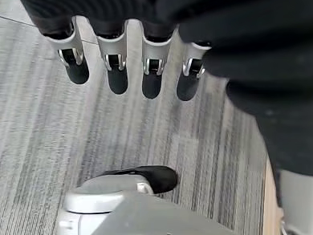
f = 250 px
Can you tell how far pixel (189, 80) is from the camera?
19.1 cm.
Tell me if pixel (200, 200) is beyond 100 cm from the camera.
No.
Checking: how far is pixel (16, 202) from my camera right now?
50.9 cm.
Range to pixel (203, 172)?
64.6 cm.
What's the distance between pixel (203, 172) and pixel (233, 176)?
8.5 cm.
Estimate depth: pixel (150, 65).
17.4 cm.
